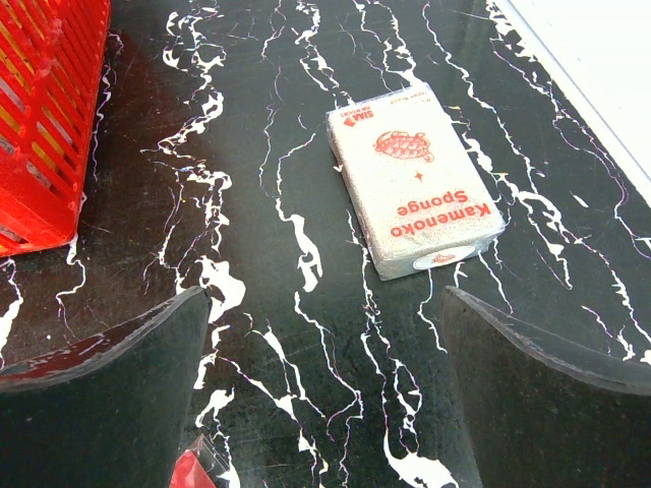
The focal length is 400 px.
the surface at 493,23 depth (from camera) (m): 0.324
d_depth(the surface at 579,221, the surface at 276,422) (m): 0.041
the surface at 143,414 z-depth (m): 0.095
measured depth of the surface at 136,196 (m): 0.263
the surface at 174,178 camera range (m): 0.268
